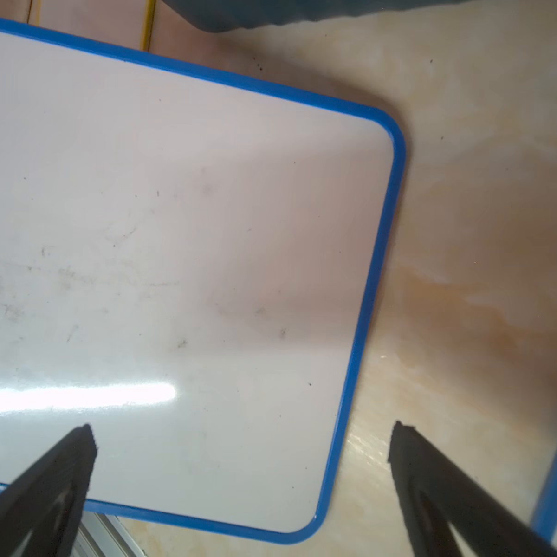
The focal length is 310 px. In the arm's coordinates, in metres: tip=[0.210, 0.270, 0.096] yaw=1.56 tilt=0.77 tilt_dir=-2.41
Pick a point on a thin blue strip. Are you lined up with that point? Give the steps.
Thin blue strip: pixel (12, 28)
Where the gripper would land, going straight down: (324, 387)
Gap right in the image: about -0.097 m
Gap up in the image: about 0.152 m
Image right, in the arm's axes = (cos(yaw), sin(yaw)) = (cos(1.56), sin(1.56)) = (0.011, 1.000)
Image up, in the arm's axes = (-sin(yaw), cos(yaw)) = (-1.000, 0.011)
Move = gap right * image right + gap up * image up = -0.097 * (0.011, 1.000) + 0.152 * (-1.000, 0.011) = (-0.153, -0.095) m
Goal = tip + move = (0.210, 0.270) + (-0.153, -0.095) = (0.057, 0.175) m
Distance to move = sqrt((-0.153)^2 + (-0.095)^2) = 0.180 m
Lined up (within 0.02 m)? 0.180 >= 0.02, so no
